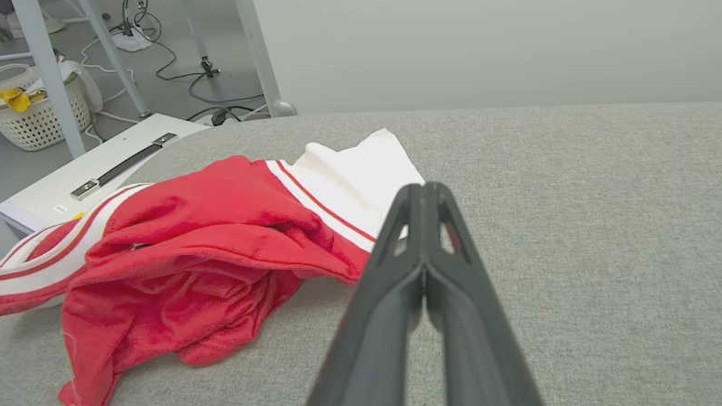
Say the depth of the surface at (x=190, y=2).
131 cm
Say the depth of the surface at (x=40, y=331).
30 cm
Say the depth of the surface at (x=148, y=7).
202 cm
Say the depth of the surface at (x=508, y=97).
61 cm
Say the depth of the surface at (x=106, y=9).
195 cm
Say the depth of the surface at (x=229, y=60).
144 cm
The surface at (x=40, y=331) is how far from the surface at (x=191, y=381)?
12 cm
depth from camera for the surface at (x=191, y=381)
25 cm
